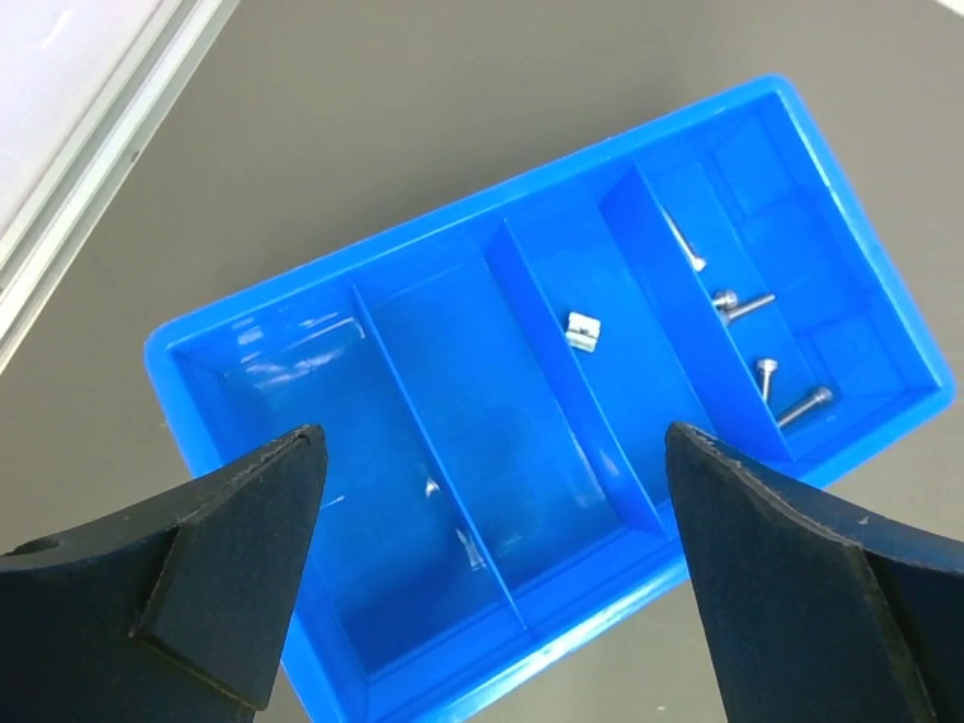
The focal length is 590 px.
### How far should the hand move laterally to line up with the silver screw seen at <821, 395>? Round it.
Right: 8 inches.

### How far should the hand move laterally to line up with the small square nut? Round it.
Right: 2 inches.

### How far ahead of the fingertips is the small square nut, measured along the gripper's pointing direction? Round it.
6 inches.

